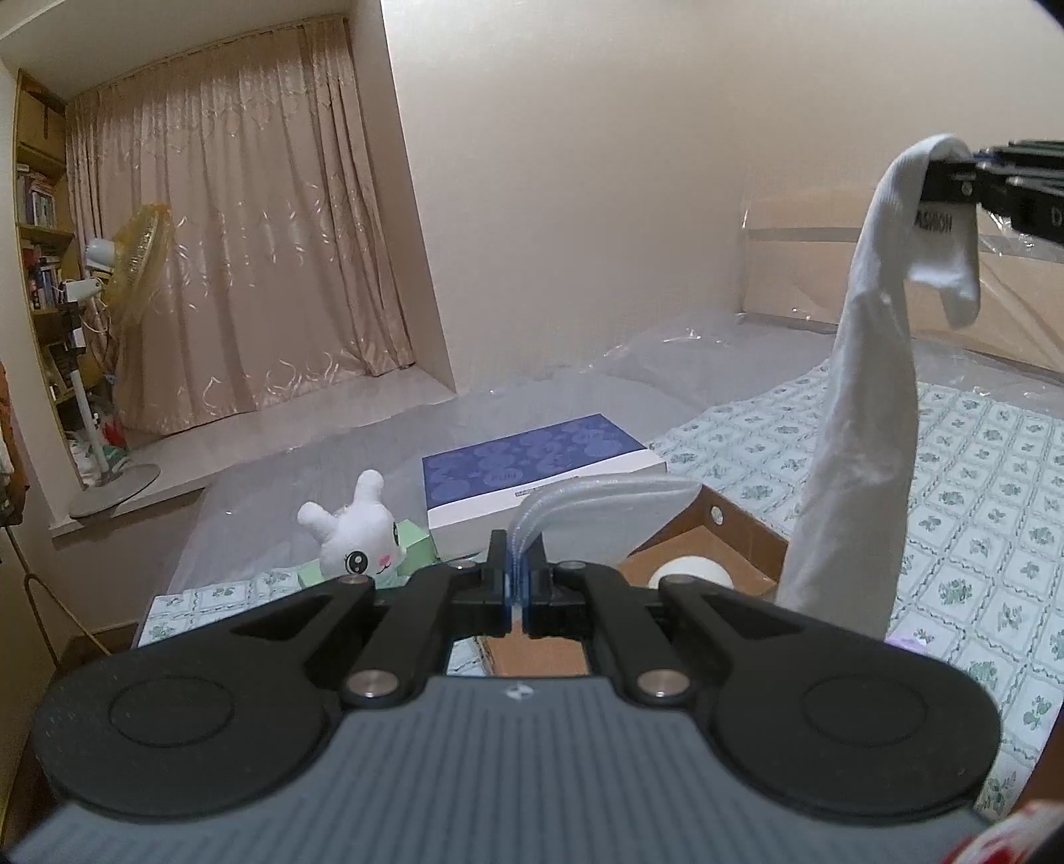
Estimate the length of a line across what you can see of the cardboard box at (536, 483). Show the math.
Actual size ≈ 35.6 cm
Opposite edges: (427, 512), (655, 453)
Size in pixels = √((655 − 427)² + (512 − 453)²) = 236 px
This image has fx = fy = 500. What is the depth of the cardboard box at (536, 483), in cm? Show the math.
Distance = focal length × actual size / size in pixels = 500 × 35.6 / 236 = 75.4 cm
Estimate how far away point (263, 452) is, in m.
1.360
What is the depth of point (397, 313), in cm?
201.0
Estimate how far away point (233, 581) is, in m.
0.677
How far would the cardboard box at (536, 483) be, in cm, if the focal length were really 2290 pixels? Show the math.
Distance = focal length × actual size / size in pixels = 2290 × 35.6 / 236 = 345.4 cm
